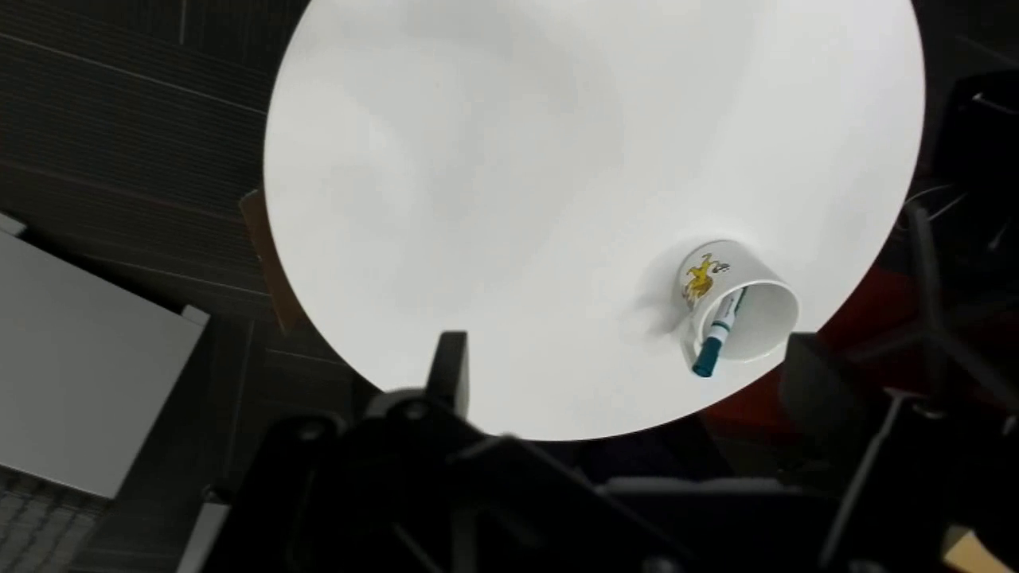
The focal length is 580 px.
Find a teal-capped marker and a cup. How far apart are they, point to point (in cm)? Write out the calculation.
Teal-capped marker: at (723, 321), depth ≈ 53.5 cm
Cup: at (723, 269), depth ≈ 52.8 cm
Offset across the image ≈ 4.7 cm
Depth offset = 53.5 − 52.8 = 0.7 cm
Straight-line distance = √(offset across the image² + depth offset²) = √(4.7² + 0.7²) = 4.8 cm
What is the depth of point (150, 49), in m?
1.077
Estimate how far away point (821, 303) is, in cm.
63.6
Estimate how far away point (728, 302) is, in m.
0.546
